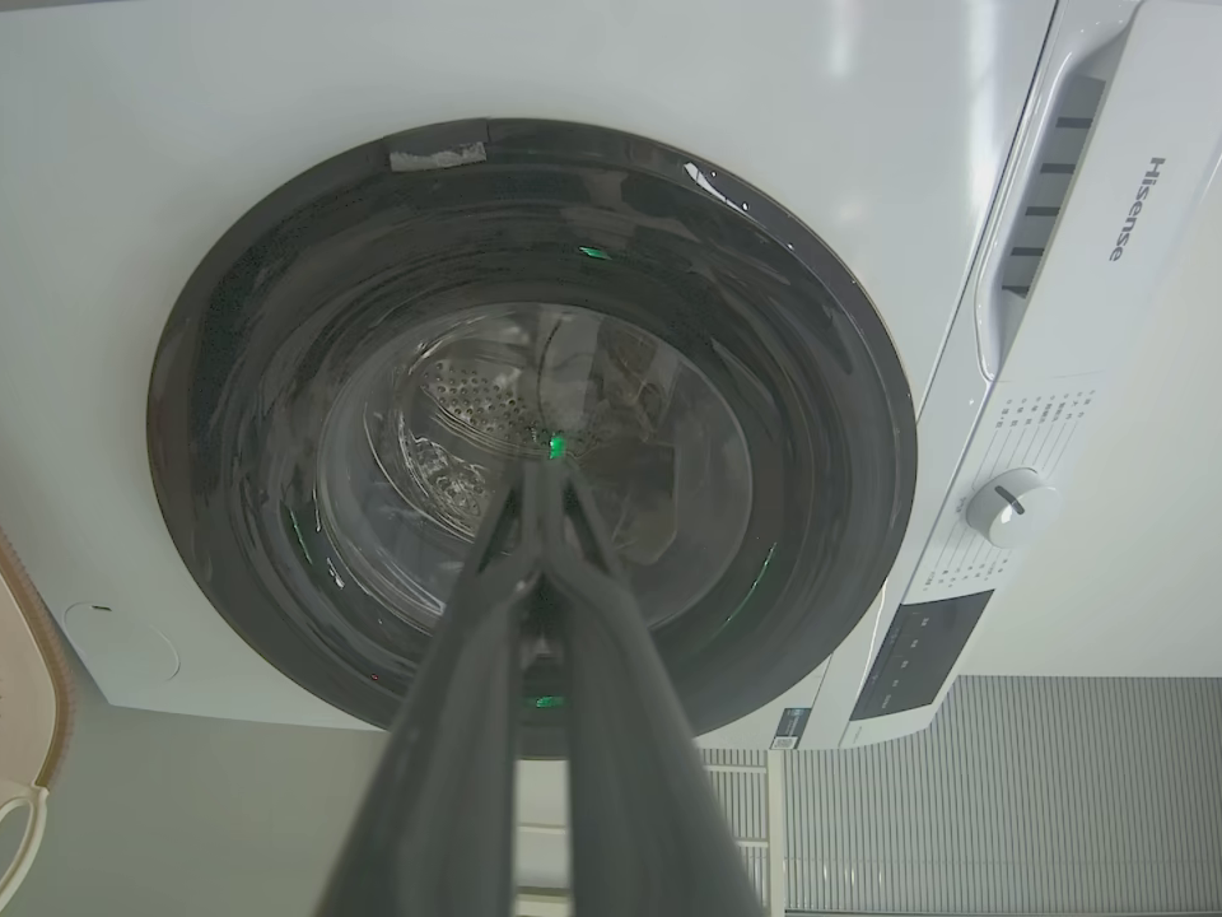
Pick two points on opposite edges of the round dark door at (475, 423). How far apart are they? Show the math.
Physical size ≈ 47.7 cm
Endpoints: (146, 418), (914, 430)
Apparent size = √((914 - 146)² + (430 - 418)²) = 768 px
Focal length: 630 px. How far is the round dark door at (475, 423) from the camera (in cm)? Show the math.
Distance from the camera = focal length × physical size / apparent size = 630 × 47.7 / 768 = 39.1 cm
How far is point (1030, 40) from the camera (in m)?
0.291
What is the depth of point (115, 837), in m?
0.677
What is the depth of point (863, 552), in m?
0.412
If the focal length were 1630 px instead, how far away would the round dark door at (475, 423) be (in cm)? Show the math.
Distance from the camera = focal length × physical size / apparent size = 1630 × 47.7 / 768 = 101.2 cm
